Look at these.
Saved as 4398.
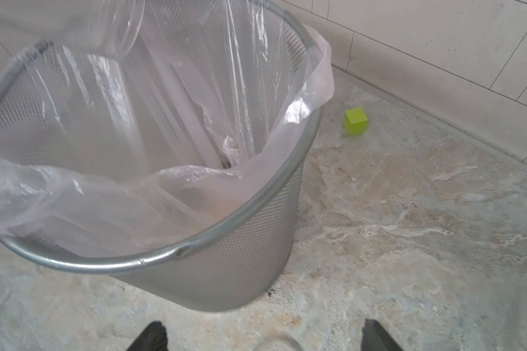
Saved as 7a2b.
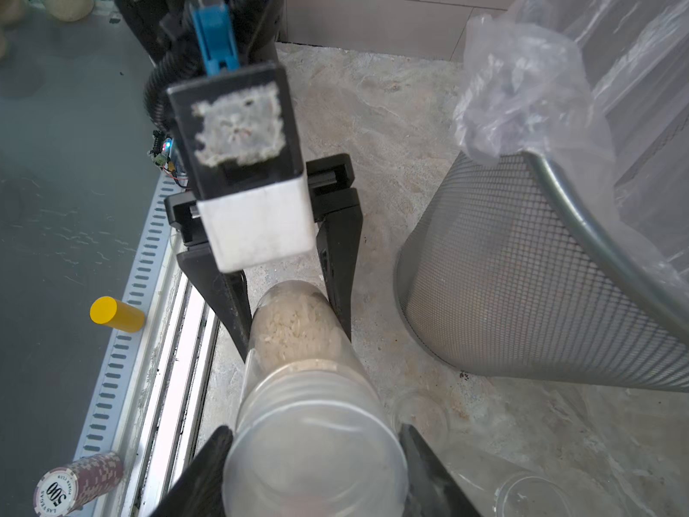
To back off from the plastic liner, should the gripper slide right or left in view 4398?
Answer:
right
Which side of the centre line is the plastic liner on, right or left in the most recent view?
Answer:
right
